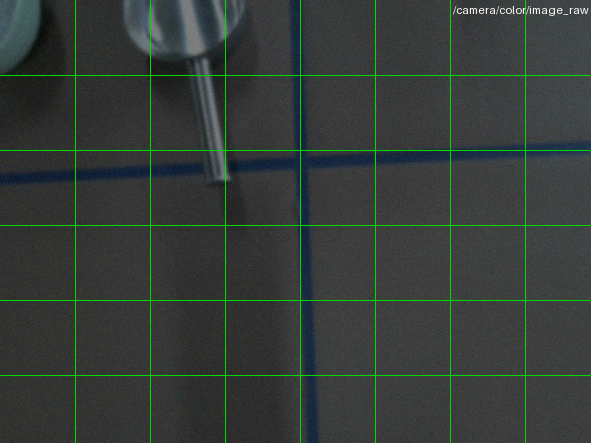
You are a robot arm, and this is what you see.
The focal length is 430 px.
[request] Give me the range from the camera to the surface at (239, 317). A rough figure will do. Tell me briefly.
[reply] The depth is 14 inches.
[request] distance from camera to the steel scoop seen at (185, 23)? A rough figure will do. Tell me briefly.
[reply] Somewhere near 13 inches.
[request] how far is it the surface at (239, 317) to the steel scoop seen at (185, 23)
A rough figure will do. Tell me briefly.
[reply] ~10 inches
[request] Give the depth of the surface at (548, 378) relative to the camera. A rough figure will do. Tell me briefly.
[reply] Maybe 14 inches.
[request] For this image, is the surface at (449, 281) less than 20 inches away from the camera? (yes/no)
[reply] yes
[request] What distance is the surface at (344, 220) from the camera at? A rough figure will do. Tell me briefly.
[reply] 14 inches, roughly.
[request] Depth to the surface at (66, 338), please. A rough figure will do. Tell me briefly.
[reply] Somewhere near 15 inches.
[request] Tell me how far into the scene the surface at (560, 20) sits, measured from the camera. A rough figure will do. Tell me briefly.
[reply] Approximately 13 inches.
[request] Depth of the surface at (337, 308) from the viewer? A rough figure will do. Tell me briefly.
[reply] Approximately 14 inches.
